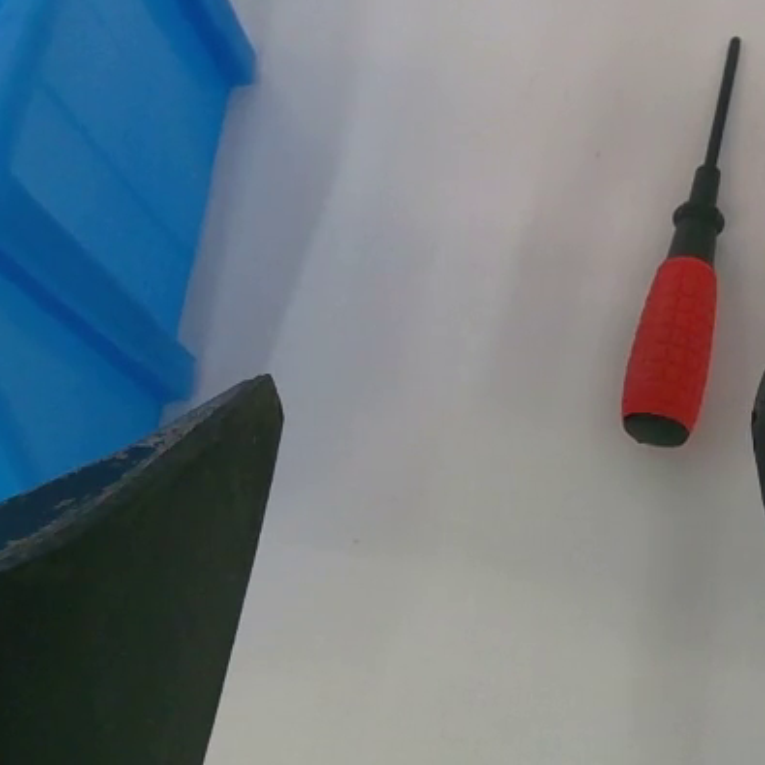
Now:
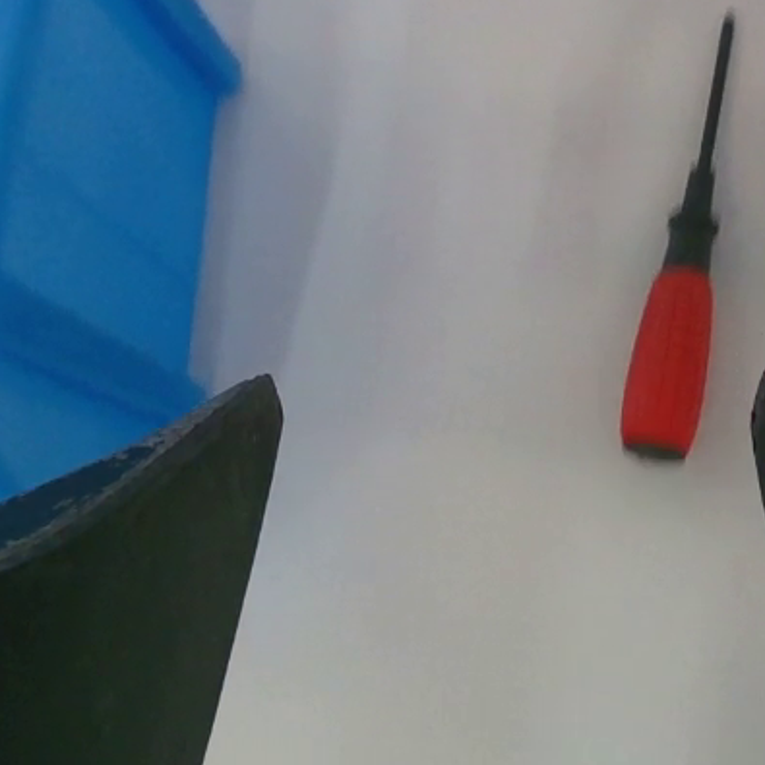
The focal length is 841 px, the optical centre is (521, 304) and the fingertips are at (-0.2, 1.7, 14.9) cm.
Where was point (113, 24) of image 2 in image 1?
out of view
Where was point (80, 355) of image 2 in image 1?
[76, 285]
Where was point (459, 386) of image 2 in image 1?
[459, 367]
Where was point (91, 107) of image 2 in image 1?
[113, 57]
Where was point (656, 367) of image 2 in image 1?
[659, 350]
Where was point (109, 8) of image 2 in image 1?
out of view
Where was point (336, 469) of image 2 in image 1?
[333, 446]
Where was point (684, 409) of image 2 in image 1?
[687, 393]
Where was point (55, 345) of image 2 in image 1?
[52, 268]
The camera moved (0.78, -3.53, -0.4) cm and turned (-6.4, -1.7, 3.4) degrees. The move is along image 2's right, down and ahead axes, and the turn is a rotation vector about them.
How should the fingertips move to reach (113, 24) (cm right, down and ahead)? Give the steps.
In image 1: out of view, so can't triangulate
Depth by eye: about 25.9 cm
Right of the camera: about -12.7 cm
Down from the camera: about -8.7 cm
Offset = (right, down, depth) - fingertips = (-12.7, -8.7, 25.9) - (-0.2, 1.7, 14.9) = (-12.5, -10.4, 11.0) cm
If I closed now, would that point be between the fingertips? no
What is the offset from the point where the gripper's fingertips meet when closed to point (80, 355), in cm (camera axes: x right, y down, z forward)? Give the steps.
In image 1: (76, 285)
Lens distortion: small
Corrected for the turn = (76, 285) rotated by (6.4, 1.7, -3.4) degrees = (101, 217)
Disparity in y = 217 - 355 = -138 px
Pixels from centre = 217 - 304 = -87 px
Depth = (focal length * move down - pixels from centre * move ahead) / disparity = (841 * (-3.53) - (-87) * (-0.4)) / (-138) = (-2968.73 - 34.8) / (-138) = -3003.53 / (-138) = 21.8 cm
Right of the camera = (x - centre x) * depth / focal length = (80 - 521) * 21.8 / 841 = -11.4 cm
Down from the camera = (y - centre y) * depth / focal length = (355 - 304) * 21.8 / 841 = 1.3 cm
Offset = (right, down, depth) - fingertips = (-11.4, 1.3, 21.8) - (-0.2, 1.7, 14.9) = (-11.2, -0.4, 6.9) cm
If I closed now, would that point be between the fingertips? no
